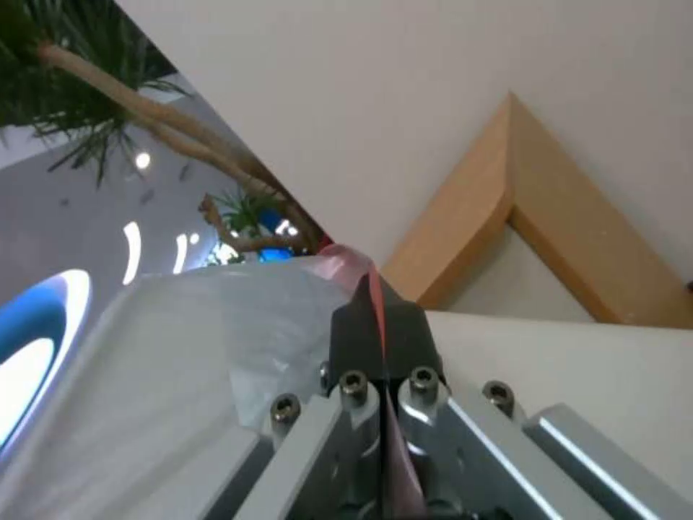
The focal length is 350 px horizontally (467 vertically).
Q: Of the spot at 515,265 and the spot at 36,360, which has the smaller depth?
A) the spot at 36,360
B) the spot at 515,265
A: B) the spot at 515,265
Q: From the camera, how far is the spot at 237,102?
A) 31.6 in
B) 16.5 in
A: A) 31.6 in
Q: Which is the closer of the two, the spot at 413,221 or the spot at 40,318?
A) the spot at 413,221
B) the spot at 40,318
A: A) the spot at 413,221
